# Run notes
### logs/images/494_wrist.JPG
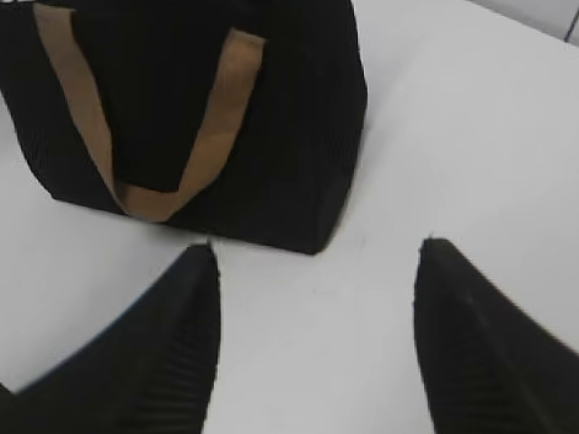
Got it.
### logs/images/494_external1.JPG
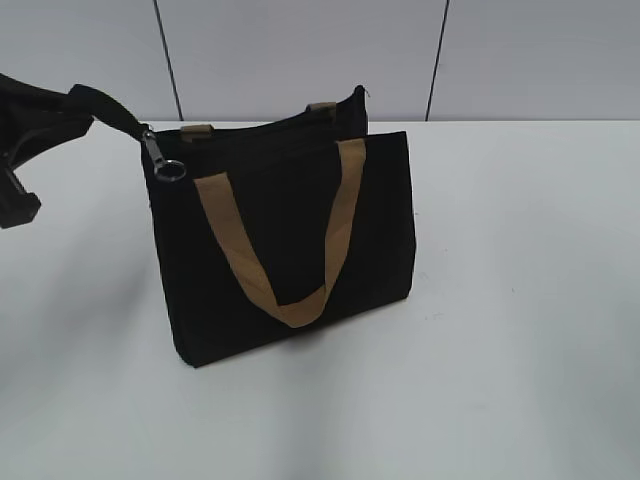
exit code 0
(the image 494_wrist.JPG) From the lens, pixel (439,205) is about 518 mm away.
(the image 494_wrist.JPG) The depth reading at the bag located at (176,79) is 404 mm.
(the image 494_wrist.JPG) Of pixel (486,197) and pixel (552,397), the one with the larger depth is pixel (486,197).
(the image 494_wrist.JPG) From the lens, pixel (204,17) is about 376 mm away.
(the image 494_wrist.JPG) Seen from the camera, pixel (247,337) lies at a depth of 474 mm.
